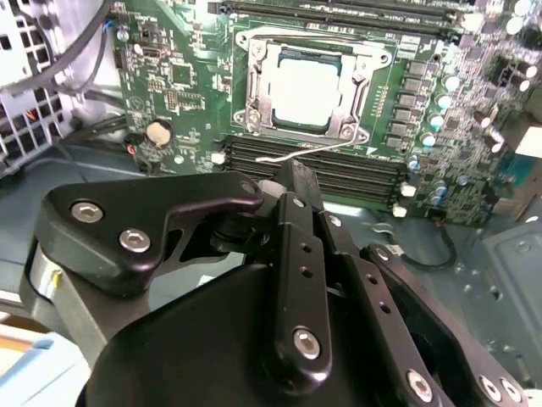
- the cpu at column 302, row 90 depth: 23.3 centimetres.
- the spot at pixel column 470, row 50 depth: 20.8 centimetres.
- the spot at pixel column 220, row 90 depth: 25.1 centimetres.
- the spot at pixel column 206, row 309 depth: 7.1 centimetres.
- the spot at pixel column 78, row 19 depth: 25.4 centimetres.
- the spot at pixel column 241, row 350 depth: 6.6 centimetres.
